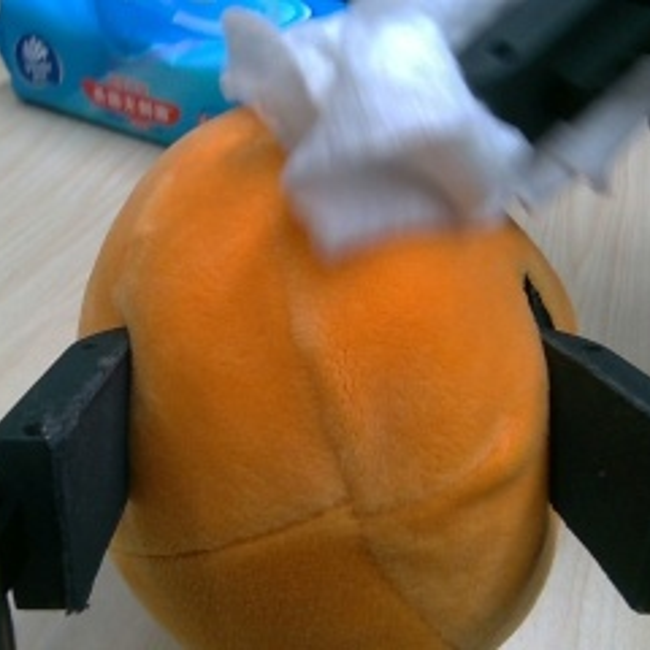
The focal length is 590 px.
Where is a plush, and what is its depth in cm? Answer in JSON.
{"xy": [337, 521], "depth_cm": 7.1}
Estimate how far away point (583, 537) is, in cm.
8.0
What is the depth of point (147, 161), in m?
0.313
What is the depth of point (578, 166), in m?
0.102
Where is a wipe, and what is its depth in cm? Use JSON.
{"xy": [407, 163], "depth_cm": 7.8}
